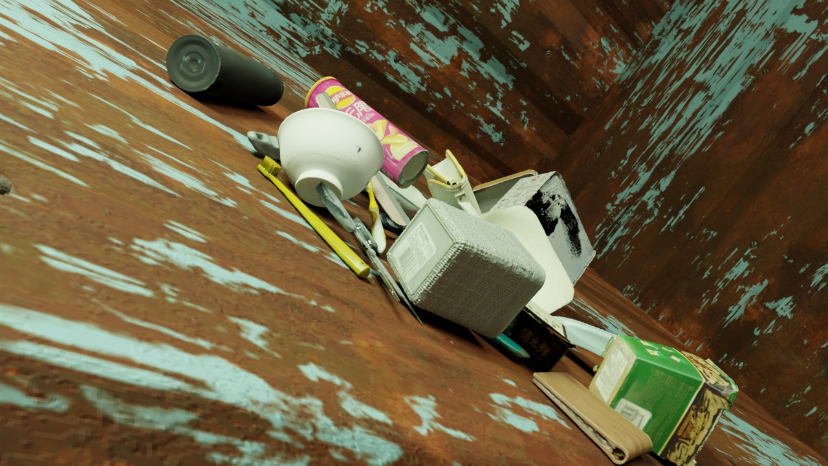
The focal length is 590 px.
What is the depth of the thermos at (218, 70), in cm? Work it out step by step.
Edges: (168, 49), (280, 98)
Actual size across the line of sight ≈ 17.0 cm
Size in the image = √((280 − 168)² + (98 − 49)²) = 122 px
Distance = focal length × actual size ÷ size in the image = 590 × 17.0 ÷ 122 = 82.2 cm
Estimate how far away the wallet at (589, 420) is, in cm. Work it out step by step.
Edges: (533, 372), (641, 455)
Actual size across the line of sight ≈ 13.6 cm
Size in the image = √((641 − 533)² + (455 − 372)²) = 136 px
Distance = focal length × actual size ÷ size in the image = 590 × 13.6 ÷ 136 = 59.0 cm
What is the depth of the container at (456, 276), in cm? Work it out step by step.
Edges: (394, 241), (531, 300)
Actual size across the line of sight ≈ 14.3 cm
Size in the image = √((531 − 394)² + (300 − 241)²) = 149 px
Distance = focal length × actual size ÷ size in the image = 590 × 14.3 ÷ 149 = 56.6 cm
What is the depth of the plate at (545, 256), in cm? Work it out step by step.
Edges: (502, 208), (562, 306)
Actual size across the line of sight ≈ 16.1 cm
Size in the image = √((562 − 502)² + (306 − 208)²) = 115 px
Distance = focal length × actual size ÷ size in the image = 590 × 16.1 ÷ 115 = 82.6 cm
